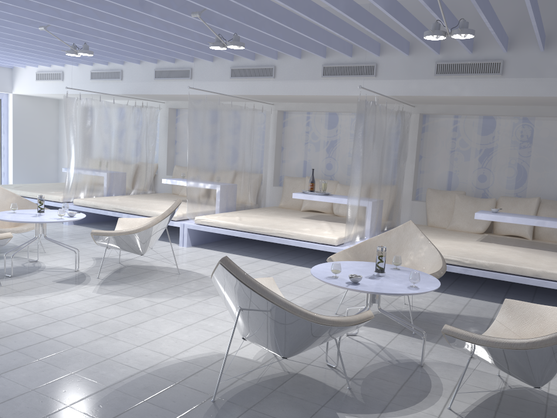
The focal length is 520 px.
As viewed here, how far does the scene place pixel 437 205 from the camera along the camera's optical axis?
6839 mm

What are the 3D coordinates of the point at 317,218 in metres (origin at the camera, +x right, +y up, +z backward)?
(0.53, -0.12, -7.04)

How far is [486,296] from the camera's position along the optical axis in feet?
16.6

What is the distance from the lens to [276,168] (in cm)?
822

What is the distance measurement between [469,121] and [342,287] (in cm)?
467

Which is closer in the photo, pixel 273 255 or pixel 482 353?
pixel 482 353

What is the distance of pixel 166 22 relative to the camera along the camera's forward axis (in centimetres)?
550

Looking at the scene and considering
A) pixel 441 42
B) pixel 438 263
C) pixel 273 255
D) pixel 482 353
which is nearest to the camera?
pixel 482 353

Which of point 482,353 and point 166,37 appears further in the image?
point 166,37

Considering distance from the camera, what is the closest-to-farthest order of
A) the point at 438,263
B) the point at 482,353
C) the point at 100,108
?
the point at 482,353 < the point at 438,263 < the point at 100,108

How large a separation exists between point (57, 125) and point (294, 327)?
945 centimetres

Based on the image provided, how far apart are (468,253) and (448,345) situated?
1620 millimetres

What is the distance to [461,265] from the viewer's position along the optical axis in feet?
16.1

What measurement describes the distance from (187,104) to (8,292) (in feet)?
17.3

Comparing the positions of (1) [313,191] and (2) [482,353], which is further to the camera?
(1) [313,191]

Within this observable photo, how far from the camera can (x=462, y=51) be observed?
5710 millimetres

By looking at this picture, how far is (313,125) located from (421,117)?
1671 mm

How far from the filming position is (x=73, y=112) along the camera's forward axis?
752 centimetres

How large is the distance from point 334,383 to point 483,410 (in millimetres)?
797

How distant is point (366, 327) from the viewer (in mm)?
3957

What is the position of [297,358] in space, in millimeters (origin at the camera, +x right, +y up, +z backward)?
(122, -947, -3282)

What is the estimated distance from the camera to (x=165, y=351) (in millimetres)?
3277

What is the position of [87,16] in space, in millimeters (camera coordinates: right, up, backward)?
(-1847, 1867, -5053)
